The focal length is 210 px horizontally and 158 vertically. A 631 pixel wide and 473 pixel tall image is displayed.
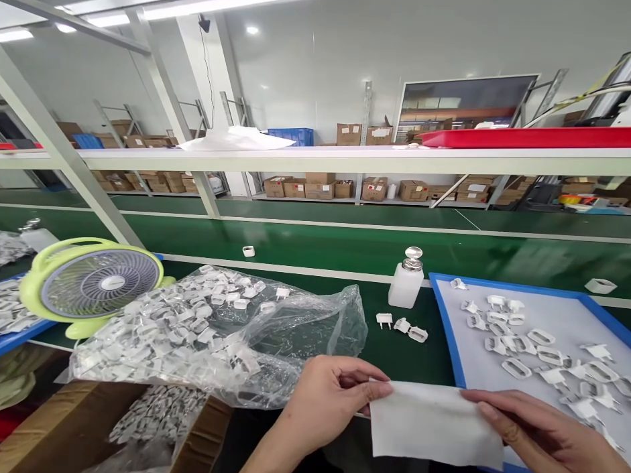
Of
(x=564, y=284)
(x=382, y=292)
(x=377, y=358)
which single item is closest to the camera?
(x=377, y=358)

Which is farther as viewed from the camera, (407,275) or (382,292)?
(382,292)

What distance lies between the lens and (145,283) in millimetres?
547

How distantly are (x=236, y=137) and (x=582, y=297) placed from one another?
0.974 m

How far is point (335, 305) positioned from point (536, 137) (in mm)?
585

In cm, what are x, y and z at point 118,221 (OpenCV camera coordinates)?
(-63.7, -6.3, 70.4)

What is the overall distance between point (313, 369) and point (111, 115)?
16.956 feet

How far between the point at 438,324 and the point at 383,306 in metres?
0.124

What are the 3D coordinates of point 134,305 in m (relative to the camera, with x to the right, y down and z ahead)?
(-0.396, 0.201, 0.479)

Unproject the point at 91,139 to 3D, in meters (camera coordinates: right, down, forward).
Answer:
(-3.805, -2.184, 3.673)

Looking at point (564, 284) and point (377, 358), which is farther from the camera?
point (564, 284)

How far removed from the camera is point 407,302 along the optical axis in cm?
50.0

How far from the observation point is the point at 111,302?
0.489 m

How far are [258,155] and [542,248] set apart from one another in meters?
1.968

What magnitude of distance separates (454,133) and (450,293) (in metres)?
0.485

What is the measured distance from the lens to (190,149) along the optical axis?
1.765ft

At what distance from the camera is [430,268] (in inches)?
68.89

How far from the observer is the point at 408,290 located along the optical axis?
47.5 centimetres

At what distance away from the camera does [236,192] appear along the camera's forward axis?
3.888 metres

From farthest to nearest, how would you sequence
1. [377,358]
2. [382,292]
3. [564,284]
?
[564,284]
[382,292]
[377,358]

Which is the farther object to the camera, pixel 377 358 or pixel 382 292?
pixel 382 292

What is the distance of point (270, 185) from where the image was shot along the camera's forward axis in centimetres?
349.7

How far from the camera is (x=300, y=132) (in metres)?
2.899
